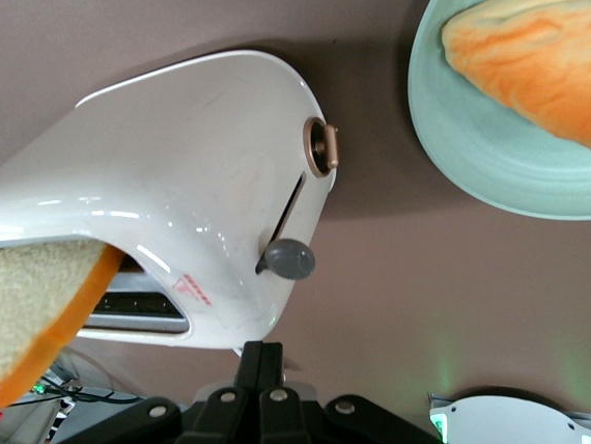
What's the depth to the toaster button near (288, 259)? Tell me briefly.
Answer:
Approximately 0.186 metres.
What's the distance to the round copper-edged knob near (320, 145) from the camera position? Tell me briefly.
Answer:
Somewhere near 0.258 metres.
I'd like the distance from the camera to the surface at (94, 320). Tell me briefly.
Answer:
0.277 metres.
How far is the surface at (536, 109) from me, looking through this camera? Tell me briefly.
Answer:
About 0.207 metres from the camera.
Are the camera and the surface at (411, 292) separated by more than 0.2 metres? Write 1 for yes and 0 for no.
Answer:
1
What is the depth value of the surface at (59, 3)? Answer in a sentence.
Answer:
The camera is 0.289 metres from the surface at (59, 3).
